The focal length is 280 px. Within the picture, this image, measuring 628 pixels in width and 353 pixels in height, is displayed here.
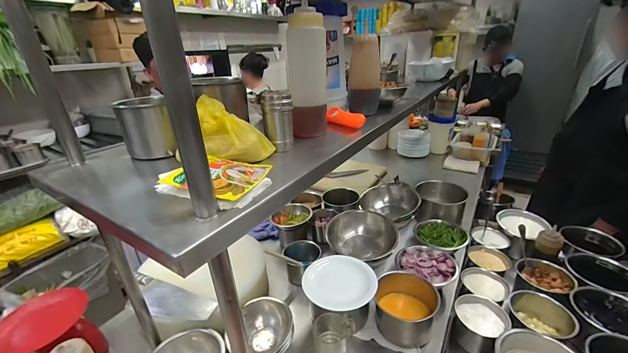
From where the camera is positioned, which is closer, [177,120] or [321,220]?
[177,120]

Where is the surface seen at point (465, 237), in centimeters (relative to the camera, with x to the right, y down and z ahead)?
(49.6, 20.0, 92.7)

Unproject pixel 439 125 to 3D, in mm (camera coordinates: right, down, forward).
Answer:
(783, -318, 1779)

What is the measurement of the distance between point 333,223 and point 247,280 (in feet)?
1.05

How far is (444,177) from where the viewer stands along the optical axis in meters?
1.51

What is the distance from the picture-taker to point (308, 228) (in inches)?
42.48

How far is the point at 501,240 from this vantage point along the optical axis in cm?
95.2

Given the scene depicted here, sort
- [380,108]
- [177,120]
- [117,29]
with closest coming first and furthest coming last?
[177,120] < [380,108] < [117,29]

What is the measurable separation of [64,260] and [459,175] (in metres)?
2.10

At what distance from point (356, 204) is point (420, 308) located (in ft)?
1.52

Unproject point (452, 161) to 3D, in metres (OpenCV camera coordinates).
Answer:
(0.802, -0.086, 1.643)

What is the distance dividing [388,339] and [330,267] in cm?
21.8

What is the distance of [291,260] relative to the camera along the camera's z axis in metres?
0.86

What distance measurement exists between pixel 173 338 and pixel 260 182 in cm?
47.8

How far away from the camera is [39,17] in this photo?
1.37 m

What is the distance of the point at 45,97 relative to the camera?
0.43 meters

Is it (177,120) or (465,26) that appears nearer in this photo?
(177,120)

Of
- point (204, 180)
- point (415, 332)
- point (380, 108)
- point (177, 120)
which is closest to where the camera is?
point (177, 120)

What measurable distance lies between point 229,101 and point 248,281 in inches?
19.26

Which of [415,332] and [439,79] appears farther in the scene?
[439,79]

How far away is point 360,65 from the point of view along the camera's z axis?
2.213ft

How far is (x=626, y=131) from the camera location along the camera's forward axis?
3.356ft

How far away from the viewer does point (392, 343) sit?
2.234ft
